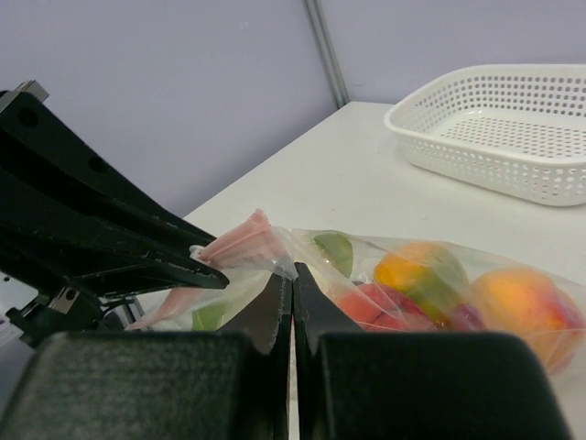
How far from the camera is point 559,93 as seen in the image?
0.550 meters

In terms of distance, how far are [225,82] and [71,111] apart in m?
0.314

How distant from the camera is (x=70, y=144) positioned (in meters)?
0.163

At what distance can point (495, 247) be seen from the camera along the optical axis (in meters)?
0.434

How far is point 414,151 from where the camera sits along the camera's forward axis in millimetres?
582

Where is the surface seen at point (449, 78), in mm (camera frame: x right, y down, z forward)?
(281, -268, 655)

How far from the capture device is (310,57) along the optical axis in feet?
2.968

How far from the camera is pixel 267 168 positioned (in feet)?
2.727

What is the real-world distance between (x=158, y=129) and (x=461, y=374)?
0.809 meters

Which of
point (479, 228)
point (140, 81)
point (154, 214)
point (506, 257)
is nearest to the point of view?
point (154, 214)

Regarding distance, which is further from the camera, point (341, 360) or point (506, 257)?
point (506, 257)

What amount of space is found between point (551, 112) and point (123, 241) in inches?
26.16

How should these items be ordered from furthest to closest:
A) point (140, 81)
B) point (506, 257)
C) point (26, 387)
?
point (140, 81)
point (506, 257)
point (26, 387)

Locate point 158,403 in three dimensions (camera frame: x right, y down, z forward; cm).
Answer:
(-1.2, 1.5, 3.0)

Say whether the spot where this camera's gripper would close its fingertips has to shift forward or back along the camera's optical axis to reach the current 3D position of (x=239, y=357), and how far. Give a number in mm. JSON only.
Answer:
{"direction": "back", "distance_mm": 114}

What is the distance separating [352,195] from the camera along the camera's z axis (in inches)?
24.63

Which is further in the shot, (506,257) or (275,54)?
(275,54)

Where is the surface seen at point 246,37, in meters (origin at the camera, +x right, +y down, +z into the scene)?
(-0.111, -0.416, 0.794)

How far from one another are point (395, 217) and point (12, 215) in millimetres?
477

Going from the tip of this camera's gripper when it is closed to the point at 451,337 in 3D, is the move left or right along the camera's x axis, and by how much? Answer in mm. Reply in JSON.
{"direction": "right", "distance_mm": 17}

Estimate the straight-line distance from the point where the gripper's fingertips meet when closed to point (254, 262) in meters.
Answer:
0.032

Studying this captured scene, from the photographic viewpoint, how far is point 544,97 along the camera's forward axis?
57.0 centimetres

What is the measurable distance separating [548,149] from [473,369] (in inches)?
24.54

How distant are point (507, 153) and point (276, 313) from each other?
1.437 ft

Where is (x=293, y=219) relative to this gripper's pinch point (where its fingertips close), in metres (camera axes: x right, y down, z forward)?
(-0.004, -0.027, 0.487)

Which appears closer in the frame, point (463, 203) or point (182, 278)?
point (182, 278)

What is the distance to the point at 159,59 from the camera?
70.8cm
